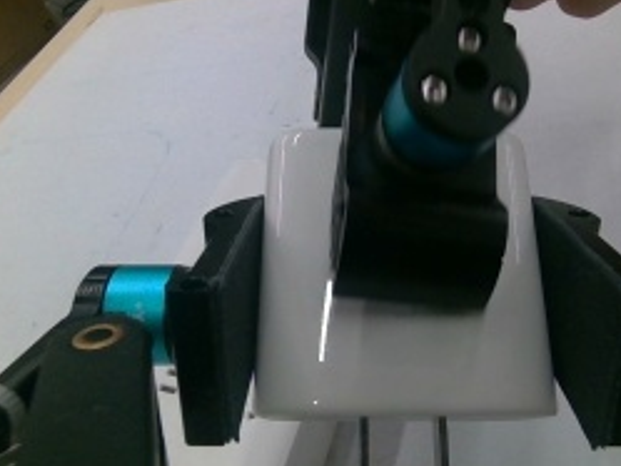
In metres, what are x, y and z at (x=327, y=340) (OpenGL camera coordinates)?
(0.003, -0.017, -0.085)

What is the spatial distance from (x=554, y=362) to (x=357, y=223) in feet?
0.139

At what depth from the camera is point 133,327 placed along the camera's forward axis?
0.072 meters

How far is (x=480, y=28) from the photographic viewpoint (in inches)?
3.32

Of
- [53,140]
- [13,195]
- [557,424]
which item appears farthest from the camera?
[53,140]

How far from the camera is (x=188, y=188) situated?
0.332 metres

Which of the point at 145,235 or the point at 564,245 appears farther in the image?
the point at 145,235

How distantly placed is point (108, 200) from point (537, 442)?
0.282m

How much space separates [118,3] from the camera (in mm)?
587

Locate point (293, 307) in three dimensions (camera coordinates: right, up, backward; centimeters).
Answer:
(-0.3, -1.2, -8.8)

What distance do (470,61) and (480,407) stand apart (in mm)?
54

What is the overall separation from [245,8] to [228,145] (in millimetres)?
185

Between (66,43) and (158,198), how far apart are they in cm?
31.8

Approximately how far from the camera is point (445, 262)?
7.8 centimetres

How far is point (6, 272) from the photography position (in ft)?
1.091

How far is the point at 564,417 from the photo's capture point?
17.6cm

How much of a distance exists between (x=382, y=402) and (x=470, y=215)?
0.031 metres

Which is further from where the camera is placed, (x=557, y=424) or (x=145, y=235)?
(x=145, y=235)

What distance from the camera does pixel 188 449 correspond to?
183 millimetres

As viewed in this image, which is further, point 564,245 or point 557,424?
point 557,424

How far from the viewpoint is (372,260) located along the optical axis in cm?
7.9

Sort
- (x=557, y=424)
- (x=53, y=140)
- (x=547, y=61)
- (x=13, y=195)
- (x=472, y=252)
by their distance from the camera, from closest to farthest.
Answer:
(x=472, y=252) < (x=557, y=424) < (x=547, y=61) < (x=13, y=195) < (x=53, y=140)

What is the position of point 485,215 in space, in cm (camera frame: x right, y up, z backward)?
(2.5, 0.3, -7.7)
